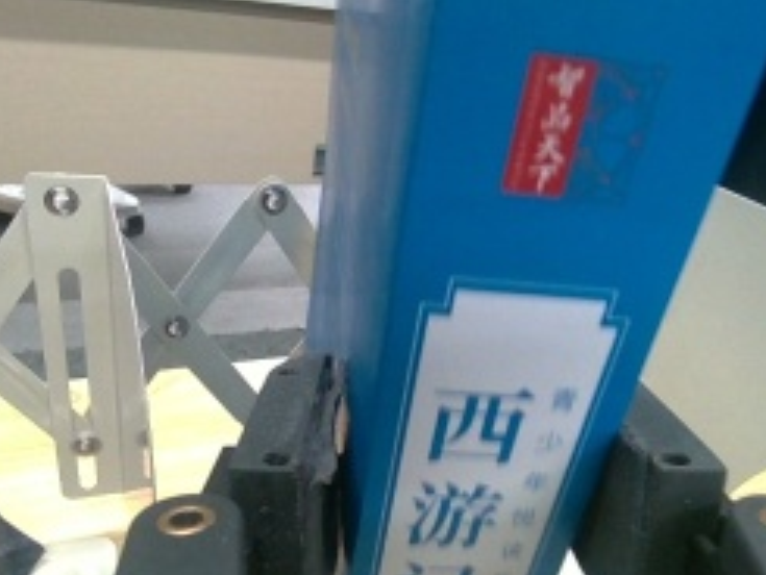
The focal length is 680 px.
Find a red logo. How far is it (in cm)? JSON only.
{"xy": [564, 76], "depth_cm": 5.7}
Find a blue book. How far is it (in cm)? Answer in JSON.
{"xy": [539, 114], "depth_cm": 5.9}
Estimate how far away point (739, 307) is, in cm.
24.1
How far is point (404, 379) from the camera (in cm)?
7.3
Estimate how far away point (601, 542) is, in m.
0.082
